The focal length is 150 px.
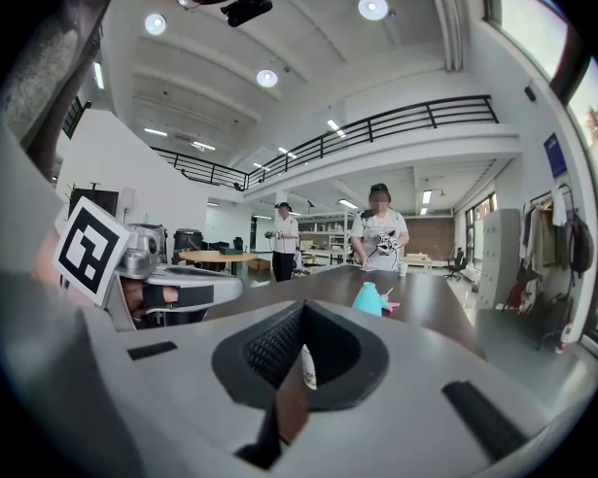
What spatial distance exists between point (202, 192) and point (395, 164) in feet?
14.75

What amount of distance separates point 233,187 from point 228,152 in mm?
1474

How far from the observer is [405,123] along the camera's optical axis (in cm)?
192.1

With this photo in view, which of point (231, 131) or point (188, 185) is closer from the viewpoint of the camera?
point (188, 185)

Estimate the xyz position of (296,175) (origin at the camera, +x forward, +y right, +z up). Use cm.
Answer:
(368.2, -8.6, 169.5)

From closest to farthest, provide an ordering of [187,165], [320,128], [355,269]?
[355,269], [320,128], [187,165]

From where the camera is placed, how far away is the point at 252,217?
6.41m

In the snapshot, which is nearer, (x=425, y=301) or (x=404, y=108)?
(x=425, y=301)

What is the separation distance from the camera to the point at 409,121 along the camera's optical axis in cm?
184.8

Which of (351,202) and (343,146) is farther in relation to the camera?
(351,202)

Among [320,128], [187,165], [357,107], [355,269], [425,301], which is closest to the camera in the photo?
[425,301]

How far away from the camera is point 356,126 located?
2679 mm

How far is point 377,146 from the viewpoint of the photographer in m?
2.17

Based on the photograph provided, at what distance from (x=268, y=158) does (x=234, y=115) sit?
1944mm

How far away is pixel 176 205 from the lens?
2.64 metres

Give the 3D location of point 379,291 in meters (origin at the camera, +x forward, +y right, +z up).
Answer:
(0.618, 0.377, -0.255)

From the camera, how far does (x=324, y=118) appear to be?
131.18 inches

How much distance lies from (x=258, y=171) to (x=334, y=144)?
317.6 centimetres

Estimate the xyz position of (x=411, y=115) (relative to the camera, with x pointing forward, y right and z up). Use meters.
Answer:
(1.782, 2.146, 2.346)

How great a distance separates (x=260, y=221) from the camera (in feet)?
20.88

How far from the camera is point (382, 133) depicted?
2.29 meters

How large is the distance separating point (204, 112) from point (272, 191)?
143.75 inches

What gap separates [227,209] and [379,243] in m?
6.30
